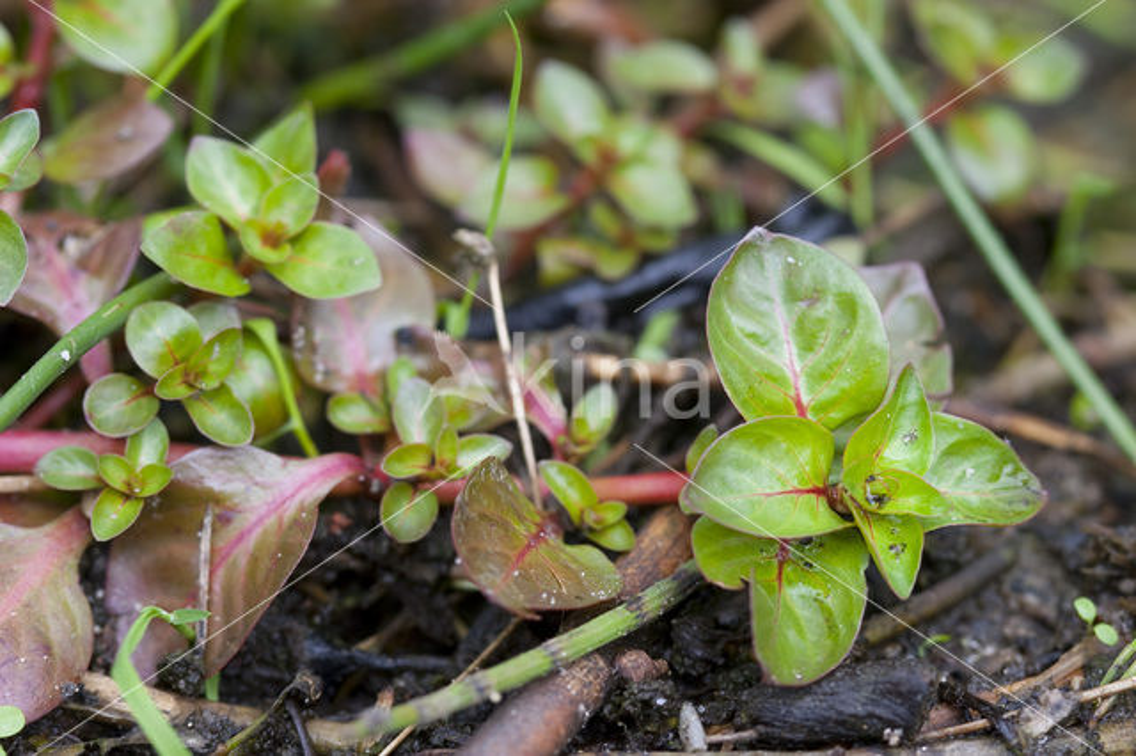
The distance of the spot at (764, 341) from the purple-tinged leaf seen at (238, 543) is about 4.6cm.
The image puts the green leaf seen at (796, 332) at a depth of 12.4cm.
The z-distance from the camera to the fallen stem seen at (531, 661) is 11.3cm.
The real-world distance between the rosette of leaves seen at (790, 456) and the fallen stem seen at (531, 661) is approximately 2.6cm.
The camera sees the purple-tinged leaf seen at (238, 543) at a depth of 12.3cm.
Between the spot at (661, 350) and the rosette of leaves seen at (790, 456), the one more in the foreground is the rosette of leaves seen at (790, 456).
